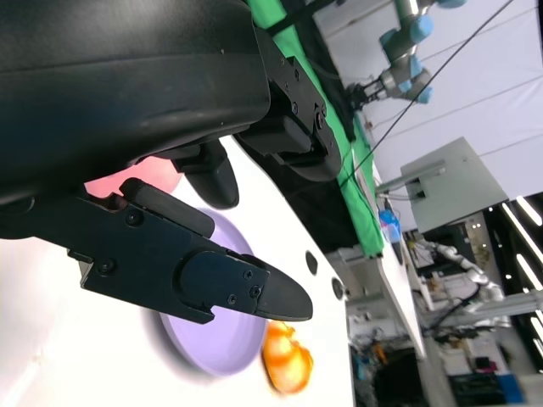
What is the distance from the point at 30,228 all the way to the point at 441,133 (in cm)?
229.8

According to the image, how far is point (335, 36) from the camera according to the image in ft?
6.09

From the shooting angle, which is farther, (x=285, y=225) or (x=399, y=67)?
(x=399, y=67)

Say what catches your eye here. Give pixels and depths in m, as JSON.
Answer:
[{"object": "plate", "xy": [208, 348], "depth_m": 0.380}]

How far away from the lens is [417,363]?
2.30 metres

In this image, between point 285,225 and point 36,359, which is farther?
point 285,225

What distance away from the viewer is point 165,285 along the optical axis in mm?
94

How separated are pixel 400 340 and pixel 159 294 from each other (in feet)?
7.96

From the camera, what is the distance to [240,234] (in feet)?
1.65

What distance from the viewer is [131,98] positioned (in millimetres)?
62

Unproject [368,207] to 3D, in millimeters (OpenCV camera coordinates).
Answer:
(298, 12, 1086)

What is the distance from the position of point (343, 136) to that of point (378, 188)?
570 mm

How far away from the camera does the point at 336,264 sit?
1166 millimetres

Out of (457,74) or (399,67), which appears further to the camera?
(457,74)

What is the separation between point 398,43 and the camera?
116.1cm

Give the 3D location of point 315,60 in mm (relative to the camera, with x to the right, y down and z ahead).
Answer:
(127, -466, 1090)

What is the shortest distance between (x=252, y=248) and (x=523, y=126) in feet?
6.94

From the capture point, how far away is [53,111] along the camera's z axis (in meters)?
0.05
